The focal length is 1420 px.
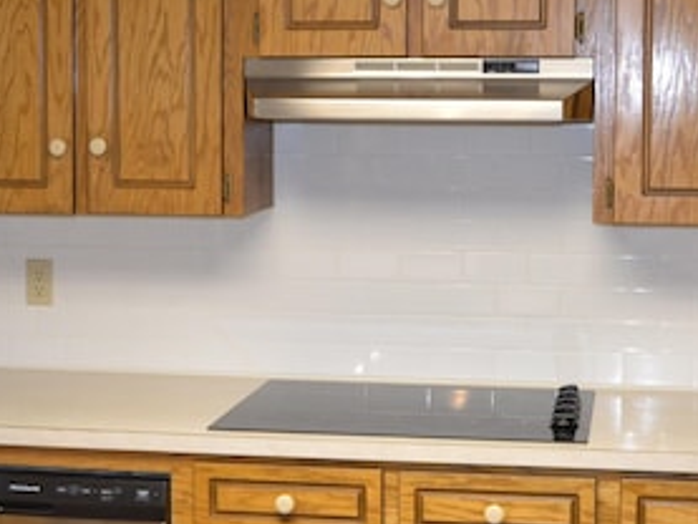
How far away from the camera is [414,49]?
120 inches

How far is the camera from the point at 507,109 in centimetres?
297

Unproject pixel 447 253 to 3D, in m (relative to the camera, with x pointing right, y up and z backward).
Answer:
(0.24, 0.02, -3.43)

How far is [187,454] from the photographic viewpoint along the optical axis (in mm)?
2965

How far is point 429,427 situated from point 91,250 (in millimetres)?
1071

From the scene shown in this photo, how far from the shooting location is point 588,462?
2.81 meters

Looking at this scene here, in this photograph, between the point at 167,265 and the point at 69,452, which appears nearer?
the point at 69,452

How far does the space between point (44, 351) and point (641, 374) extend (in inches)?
58.5

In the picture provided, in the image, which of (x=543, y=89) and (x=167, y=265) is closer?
(x=543, y=89)

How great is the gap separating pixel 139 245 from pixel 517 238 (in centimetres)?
94

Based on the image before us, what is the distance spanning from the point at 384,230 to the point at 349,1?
24.6 inches

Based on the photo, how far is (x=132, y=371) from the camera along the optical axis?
141 inches

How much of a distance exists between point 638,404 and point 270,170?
103 centimetres

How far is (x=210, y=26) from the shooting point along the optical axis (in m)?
3.13

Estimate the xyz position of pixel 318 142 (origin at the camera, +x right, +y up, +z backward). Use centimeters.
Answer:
(-7, 29, -345)

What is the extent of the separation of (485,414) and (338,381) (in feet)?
1.55

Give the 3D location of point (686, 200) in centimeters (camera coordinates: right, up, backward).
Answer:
(72, 13, -302)

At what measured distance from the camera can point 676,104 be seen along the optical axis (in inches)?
118

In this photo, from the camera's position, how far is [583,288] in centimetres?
338

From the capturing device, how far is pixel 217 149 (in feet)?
10.4

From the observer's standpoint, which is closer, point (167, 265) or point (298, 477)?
point (298, 477)
